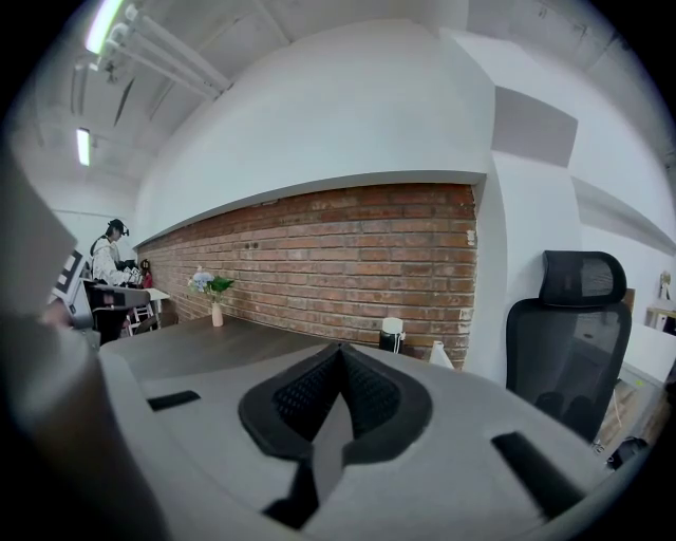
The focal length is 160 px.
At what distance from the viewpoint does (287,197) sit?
765 millimetres

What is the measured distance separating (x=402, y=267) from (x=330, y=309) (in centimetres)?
36.4

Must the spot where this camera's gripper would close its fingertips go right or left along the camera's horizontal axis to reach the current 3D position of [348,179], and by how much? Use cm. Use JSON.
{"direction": "right", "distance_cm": 3.8}

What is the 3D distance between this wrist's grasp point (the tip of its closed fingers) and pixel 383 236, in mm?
581

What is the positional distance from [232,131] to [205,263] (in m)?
0.966

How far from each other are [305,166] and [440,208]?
1.864 ft

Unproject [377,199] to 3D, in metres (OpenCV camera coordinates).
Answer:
(0.159, -0.277, 0.632)

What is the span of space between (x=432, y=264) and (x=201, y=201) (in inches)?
54.32

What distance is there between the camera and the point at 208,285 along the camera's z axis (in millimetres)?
681

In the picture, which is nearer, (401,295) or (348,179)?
(348,179)

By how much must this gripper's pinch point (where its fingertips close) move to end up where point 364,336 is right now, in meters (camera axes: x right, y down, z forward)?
(0.117, 0.261, 0.550)

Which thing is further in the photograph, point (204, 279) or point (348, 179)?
point (204, 279)

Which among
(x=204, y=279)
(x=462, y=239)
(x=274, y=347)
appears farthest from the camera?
(x=204, y=279)

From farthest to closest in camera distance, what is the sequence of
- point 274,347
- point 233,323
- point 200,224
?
point 200,224, point 233,323, point 274,347

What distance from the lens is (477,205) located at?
0.485 meters

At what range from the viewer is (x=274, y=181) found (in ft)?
2.038

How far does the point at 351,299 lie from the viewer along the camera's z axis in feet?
2.214

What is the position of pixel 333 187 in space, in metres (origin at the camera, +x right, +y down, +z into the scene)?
(-0.027, -0.322, 0.623)

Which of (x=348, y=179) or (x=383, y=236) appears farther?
(x=383, y=236)

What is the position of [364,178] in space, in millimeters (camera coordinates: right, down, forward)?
(92, -319, 538)

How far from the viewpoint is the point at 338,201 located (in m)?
0.684

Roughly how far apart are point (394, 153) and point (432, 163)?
13.4cm

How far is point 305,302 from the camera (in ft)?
2.434

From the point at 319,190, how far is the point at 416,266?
0.518 metres

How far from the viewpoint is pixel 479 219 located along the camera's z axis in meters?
0.489

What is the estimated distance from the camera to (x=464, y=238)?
531 millimetres

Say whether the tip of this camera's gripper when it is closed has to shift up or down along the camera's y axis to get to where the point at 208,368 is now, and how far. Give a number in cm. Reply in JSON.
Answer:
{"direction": "down", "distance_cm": 29.8}
